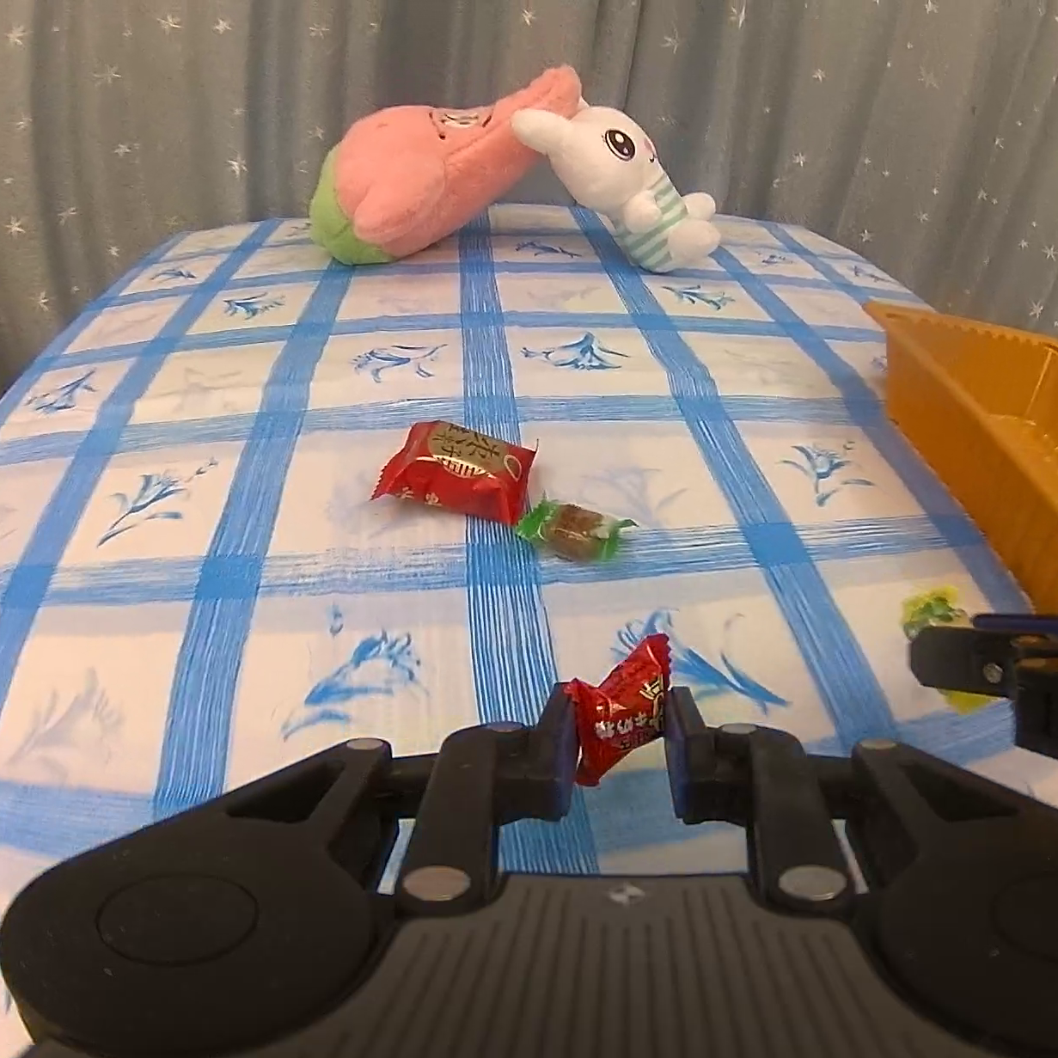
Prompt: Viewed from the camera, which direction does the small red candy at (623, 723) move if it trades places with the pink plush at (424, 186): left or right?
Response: left

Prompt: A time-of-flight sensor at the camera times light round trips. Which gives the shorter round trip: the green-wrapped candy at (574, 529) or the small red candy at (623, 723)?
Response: the small red candy

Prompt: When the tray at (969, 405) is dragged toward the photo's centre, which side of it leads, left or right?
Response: left

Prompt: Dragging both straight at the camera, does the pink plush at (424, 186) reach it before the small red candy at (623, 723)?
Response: no

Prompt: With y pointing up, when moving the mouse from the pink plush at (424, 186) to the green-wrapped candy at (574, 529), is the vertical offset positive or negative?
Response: negative

